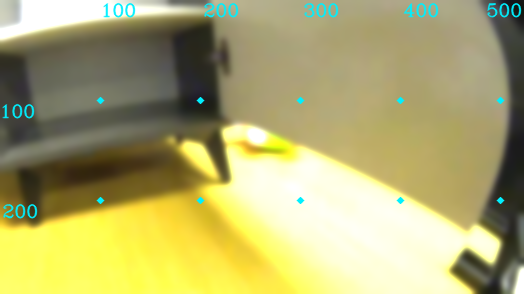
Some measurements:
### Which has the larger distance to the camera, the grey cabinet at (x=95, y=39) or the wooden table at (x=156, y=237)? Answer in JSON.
{"estimate": "grey cabinet"}

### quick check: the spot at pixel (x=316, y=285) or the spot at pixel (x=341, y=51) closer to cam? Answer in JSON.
{"estimate": "spot at pixel (x=341, y=51)"}

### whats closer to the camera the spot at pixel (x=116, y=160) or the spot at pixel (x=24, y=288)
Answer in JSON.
{"estimate": "spot at pixel (x=24, y=288)"}

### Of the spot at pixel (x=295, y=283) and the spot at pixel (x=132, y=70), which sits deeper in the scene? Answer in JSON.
{"estimate": "spot at pixel (x=132, y=70)"}

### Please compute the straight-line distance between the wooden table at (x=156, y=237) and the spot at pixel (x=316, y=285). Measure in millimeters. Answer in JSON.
{"estimate_mm": 207}

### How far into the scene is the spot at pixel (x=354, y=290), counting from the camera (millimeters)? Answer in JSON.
{"estimate_mm": 238}

